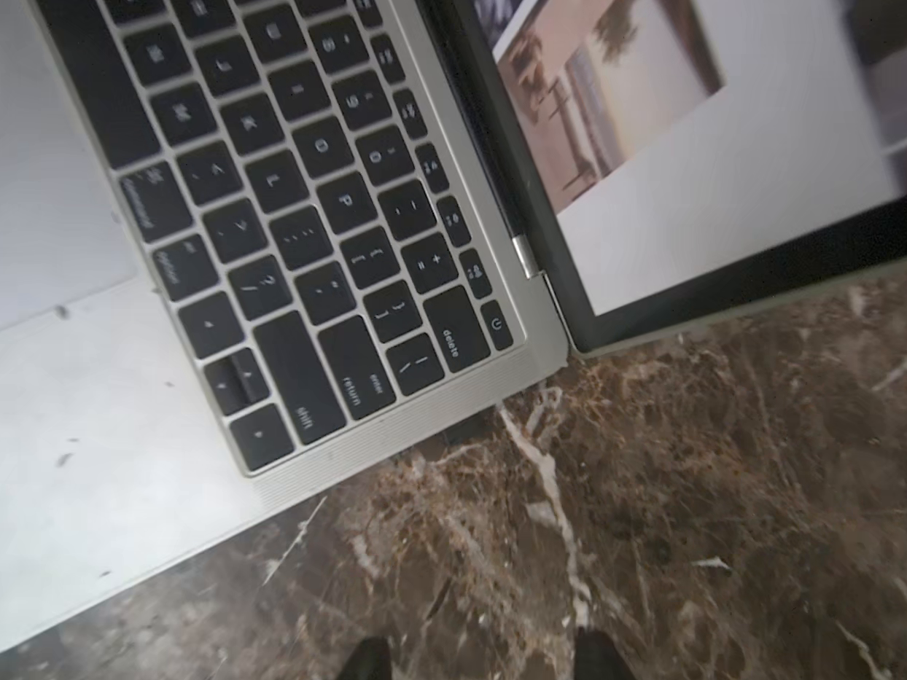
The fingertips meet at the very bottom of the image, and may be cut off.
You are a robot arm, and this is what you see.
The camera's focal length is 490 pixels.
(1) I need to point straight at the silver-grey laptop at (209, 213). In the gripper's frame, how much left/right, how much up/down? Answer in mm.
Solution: left by 90 millimetres and up by 63 millimetres
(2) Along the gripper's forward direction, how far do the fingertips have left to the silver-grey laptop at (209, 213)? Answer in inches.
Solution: 4.0 inches
